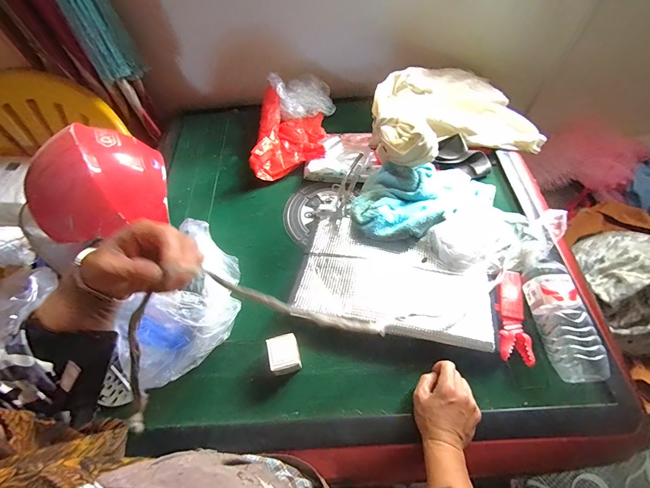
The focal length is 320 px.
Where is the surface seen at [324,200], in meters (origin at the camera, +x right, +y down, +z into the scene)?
(-0.001, -0.097, 0.703)

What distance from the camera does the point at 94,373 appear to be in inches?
11.33

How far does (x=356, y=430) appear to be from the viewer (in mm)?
456

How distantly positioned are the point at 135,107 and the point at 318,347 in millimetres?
745

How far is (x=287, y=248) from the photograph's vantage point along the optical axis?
24.95 inches

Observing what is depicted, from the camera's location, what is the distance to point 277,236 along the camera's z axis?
65.4 centimetres

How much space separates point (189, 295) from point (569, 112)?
117.1 centimetres

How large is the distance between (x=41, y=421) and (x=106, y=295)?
4.59 inches

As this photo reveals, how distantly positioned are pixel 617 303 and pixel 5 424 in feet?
3.40

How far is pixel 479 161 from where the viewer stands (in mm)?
707

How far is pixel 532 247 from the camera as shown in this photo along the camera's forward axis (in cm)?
57.4

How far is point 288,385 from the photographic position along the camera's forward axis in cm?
50.2

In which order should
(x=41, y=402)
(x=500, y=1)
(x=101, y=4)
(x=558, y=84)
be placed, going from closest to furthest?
(x=41, y=402)
(x=101, y=4)
(x=500, y=1)
(x=558, y=84)

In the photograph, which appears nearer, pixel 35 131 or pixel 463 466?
pixel 463 466

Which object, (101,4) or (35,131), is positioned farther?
(35,131)

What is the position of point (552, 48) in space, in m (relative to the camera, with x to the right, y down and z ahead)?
(0.602, -0.516, 0.839)

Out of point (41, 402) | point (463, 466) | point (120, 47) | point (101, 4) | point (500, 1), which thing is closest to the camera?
point (41, 402)

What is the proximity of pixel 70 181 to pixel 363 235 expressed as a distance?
1.681ft

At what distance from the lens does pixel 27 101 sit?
0.80 m

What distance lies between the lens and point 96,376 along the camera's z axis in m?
0.29

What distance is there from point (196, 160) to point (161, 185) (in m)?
0.20

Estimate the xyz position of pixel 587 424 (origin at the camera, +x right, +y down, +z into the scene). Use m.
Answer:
(0.371, 0.256, 0.450)

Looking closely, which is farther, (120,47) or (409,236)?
(120,47)
